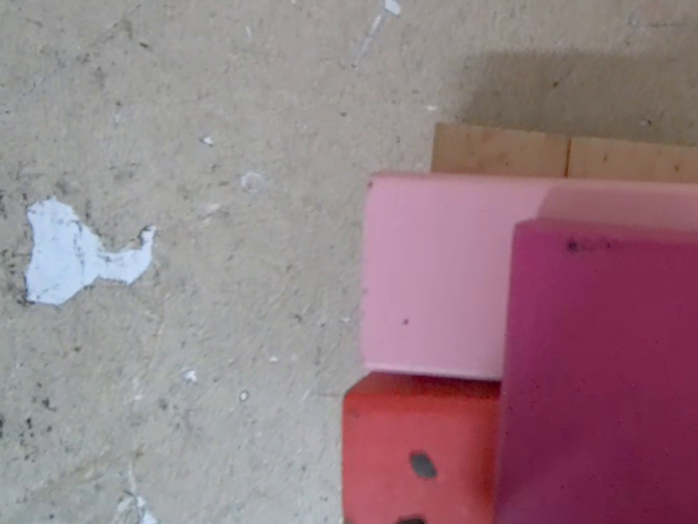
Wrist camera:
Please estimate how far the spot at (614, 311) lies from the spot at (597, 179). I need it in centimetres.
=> 3.3 centimeters.
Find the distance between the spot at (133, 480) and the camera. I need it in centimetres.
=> 17.6 centimeters.
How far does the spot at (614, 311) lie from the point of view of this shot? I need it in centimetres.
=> 8.9 centimeters.
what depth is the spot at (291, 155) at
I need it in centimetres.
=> 15.4 centimeters.
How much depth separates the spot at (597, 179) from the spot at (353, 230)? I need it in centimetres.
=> 3.6 centimeters.
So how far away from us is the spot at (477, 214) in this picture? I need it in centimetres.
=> 11.0 centimeters.
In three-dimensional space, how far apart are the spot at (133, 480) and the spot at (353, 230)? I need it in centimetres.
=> 6.9 centimeters.
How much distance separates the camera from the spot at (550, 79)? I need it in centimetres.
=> 13.1 centimeters.
